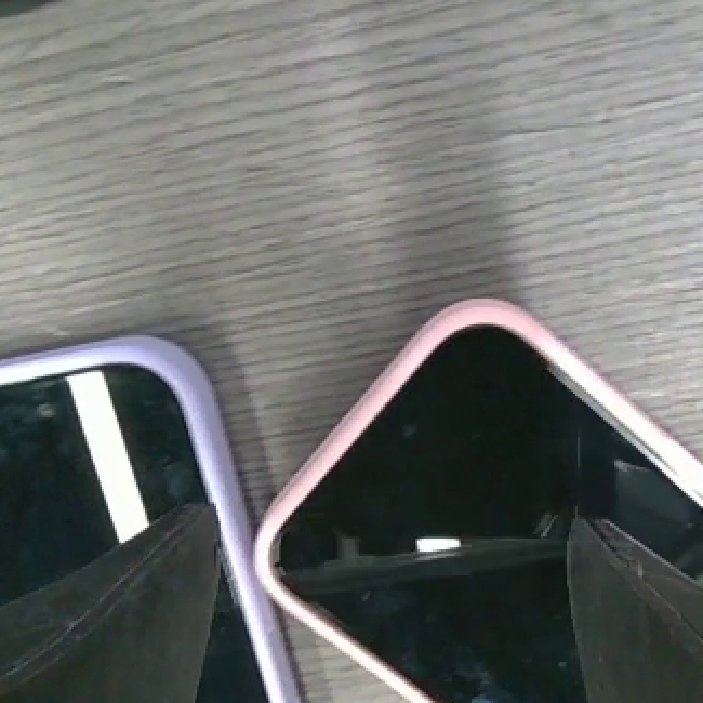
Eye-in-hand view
Operator: Question for the scene: gripper goes 4.3 centimetres ahead in its facing direction — is the pink-cased phone near <634, 427> still beyond it?
Robot: no
Operator: How much reach is still needed along the approach axis to get level with the pink phone near <414, 539>?
Robot: 0.9 centimetres
Operator: How far must I translate sideways so my jaws align with the pink phone near <414, 539>?
Robot: 0.4 centimetres to the right
Operator: Left of the end effector or right of it, where's the pink-cased phone near <634, 427>?
Robot: right
